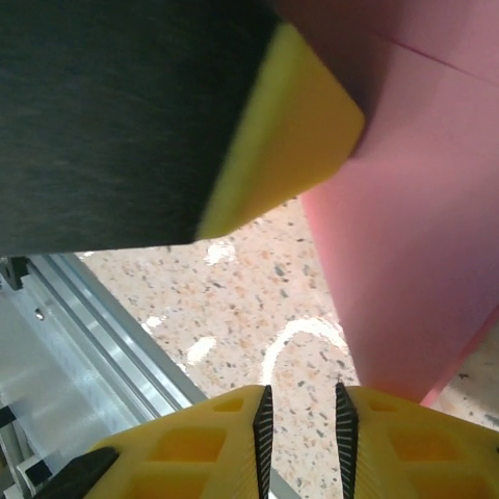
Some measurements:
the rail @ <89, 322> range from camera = 0.251 m
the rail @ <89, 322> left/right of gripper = left
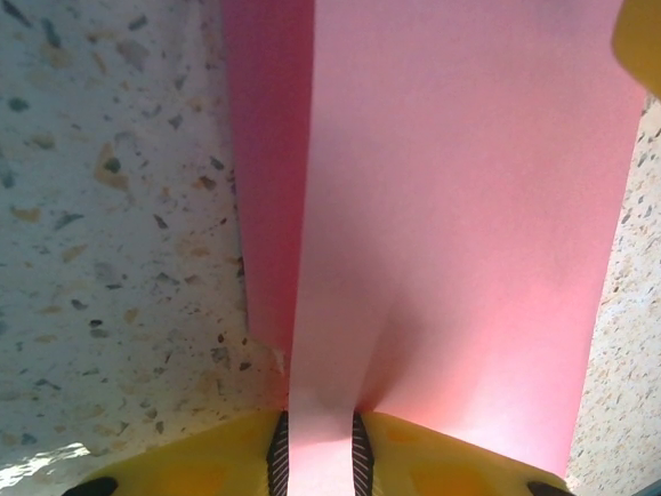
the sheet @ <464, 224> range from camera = 0.086 m
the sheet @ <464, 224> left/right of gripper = right
